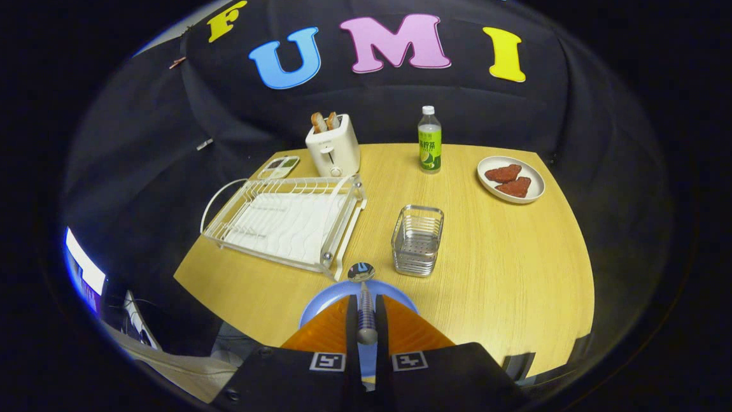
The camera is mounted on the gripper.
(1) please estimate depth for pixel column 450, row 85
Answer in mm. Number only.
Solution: 564
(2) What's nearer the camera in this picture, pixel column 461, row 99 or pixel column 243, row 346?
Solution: pixel column 461, row 99
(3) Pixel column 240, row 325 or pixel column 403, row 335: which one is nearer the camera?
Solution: pixel column 403, row 335
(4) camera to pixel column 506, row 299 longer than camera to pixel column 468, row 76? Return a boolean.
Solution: False
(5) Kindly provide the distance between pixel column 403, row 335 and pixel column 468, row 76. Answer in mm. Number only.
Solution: 807
